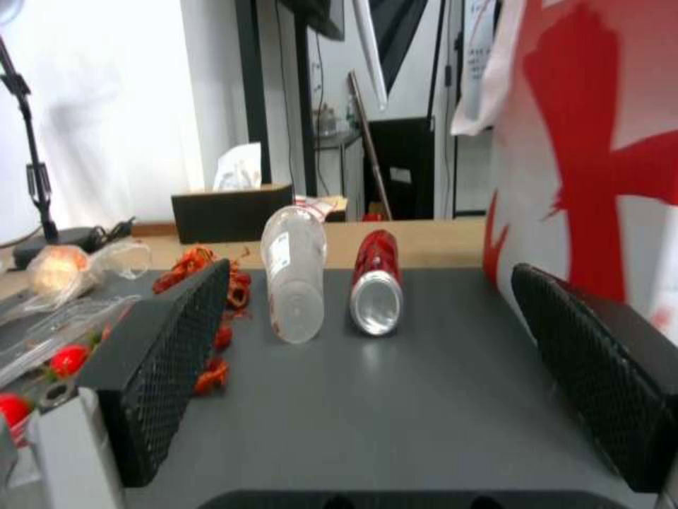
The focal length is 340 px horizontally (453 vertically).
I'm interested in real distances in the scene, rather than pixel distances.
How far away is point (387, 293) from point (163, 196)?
0.634 m

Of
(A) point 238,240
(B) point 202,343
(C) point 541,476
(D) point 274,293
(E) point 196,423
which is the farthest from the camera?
(A) point 238,240

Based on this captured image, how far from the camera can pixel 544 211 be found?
282 mm

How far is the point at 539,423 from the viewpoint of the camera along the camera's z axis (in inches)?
10.40

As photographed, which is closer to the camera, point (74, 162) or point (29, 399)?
point (29, 399)

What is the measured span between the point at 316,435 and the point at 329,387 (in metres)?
0.049

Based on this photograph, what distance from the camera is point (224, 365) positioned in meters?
0.320

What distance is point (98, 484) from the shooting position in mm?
61

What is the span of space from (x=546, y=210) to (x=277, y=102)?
956mm

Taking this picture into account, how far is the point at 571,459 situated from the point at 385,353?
0.553 ft

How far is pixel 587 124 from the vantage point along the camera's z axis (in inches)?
9.01

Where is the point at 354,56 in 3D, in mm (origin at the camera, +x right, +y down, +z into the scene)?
(110, -1133, 2575)

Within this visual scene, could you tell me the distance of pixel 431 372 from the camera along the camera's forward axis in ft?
1.067

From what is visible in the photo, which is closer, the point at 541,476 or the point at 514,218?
the point at 541,476

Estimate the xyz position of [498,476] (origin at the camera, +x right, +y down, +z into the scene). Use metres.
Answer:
(0.107, 0.111, 0.231)

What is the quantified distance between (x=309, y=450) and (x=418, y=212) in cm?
244.2

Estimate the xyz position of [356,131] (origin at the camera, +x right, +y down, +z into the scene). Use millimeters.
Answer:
(112, -655, 2395)

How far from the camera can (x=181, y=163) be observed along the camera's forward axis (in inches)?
30.08

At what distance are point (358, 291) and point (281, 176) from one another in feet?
2.759

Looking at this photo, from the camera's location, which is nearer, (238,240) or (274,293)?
(274,293)

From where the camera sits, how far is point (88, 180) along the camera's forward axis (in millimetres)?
862

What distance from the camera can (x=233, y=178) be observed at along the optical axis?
0.735m

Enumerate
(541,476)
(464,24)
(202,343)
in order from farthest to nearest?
(464,24) → (541,476) → (202,343)
